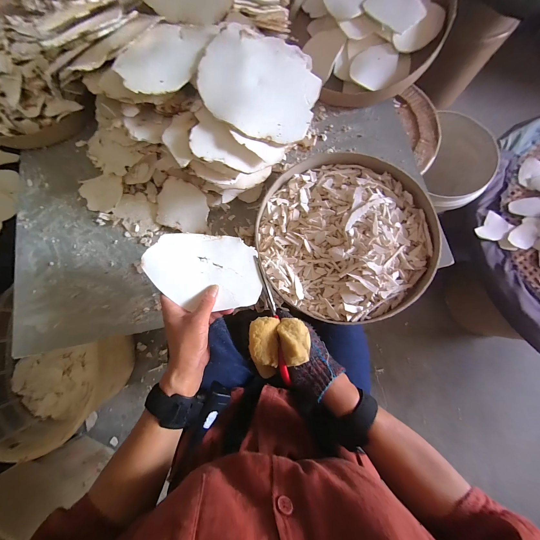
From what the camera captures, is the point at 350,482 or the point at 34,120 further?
the point at 34,120

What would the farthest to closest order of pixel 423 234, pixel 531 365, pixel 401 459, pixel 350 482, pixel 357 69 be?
1. pixel 531 365
2. pixel 357 69
3. pixel 423 234
4. pixel 401 459
5. pixel 350 482

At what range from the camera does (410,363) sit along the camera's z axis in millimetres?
865

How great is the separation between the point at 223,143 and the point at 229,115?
3.8 cm

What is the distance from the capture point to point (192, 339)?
287 mm

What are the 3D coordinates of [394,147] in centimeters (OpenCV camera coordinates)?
(25.1, -24.7, 46.0)

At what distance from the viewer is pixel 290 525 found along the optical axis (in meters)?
0.177

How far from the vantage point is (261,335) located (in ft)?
0.935

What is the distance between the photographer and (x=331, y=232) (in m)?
0.399

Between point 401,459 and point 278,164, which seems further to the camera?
point 278,164

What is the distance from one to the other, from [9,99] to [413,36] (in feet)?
2.549

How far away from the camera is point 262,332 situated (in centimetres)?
28.6

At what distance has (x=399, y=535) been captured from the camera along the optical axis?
0.530 ft

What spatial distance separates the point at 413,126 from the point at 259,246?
41.4cm

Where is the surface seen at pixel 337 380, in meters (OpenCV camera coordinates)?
(0.087, 0.142, 0.294)

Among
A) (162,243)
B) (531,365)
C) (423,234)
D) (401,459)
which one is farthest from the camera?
(531,365)

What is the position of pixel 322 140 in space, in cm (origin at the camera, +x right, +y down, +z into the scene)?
(10.8, -26.9, 47.4)

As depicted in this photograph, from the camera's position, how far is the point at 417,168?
0.446 metres

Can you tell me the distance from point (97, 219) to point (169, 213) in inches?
6.10

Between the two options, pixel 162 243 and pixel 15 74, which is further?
pixel 15 74

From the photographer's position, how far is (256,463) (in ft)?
0.745

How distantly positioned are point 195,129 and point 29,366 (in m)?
1.068

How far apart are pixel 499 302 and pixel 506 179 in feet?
1.206
